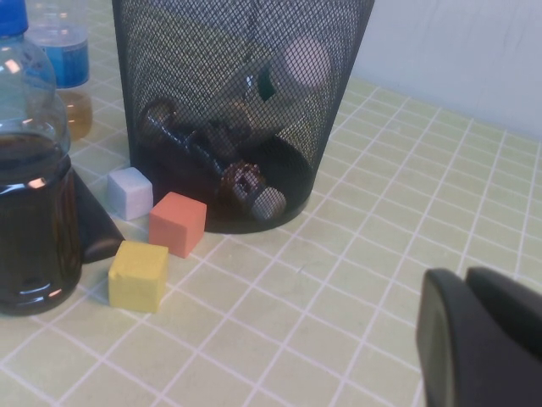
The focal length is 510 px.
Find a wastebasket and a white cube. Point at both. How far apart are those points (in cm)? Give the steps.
Wastebasket: pixel (234, 84), depth ≈ 40.0 cm
White cube: pixel (129, 186), depth ≈ 45.4 cm
Difference across the image ≈ 12.3 cm
Depth difference = 45.4 - 40.0 = 5.4 cm
Straight-line distance = sqrt(difference across the image^2 + depth difference^2) = sqrt(12.3^2 + 5.4^2) = 13.4 cm
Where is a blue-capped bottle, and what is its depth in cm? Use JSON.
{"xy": [40, 246], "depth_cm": 34.1}
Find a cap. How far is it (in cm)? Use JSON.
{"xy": [13, 21], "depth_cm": 26.9}
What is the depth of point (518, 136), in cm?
75.1
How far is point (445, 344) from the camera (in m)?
0.085
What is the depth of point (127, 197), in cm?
45.3
